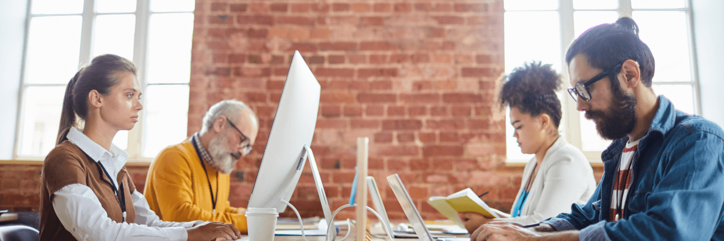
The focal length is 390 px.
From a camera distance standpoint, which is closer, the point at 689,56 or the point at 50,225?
the point at 50,225

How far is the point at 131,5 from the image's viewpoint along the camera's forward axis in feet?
9.60

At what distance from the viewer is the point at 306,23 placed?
256 cm

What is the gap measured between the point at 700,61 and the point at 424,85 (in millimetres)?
1929

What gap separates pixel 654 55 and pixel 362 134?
2.16m

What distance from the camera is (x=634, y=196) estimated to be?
929mm

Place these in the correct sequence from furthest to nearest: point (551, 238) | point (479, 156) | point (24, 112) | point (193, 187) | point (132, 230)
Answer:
point (24, 112) → point (479, 156) → point (193, 187) → point (132, 230) → point (551, 238)

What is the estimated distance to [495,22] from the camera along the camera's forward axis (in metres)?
2.52

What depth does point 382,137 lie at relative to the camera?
97.2 inches

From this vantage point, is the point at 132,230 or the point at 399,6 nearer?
the point at 132,230

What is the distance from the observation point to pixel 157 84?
2.79m

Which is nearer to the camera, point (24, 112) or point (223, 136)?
point (223, 136)

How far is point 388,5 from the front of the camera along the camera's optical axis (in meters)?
2.55

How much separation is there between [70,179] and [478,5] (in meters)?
2.31

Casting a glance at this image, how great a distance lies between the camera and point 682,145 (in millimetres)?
834

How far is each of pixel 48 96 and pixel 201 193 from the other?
1891mm

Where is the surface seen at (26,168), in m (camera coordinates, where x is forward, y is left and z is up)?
(2.51, 2.13, -0.31)

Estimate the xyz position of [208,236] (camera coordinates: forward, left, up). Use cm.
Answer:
(113, 44, -33)

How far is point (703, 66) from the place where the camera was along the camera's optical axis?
8.77 ft

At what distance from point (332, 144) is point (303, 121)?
1503 millimetres

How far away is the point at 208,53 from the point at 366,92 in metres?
1.05

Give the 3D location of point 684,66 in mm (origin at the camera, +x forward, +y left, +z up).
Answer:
(2744, -2244, 374)

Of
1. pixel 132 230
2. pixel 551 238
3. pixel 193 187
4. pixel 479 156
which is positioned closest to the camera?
pixel 551 238
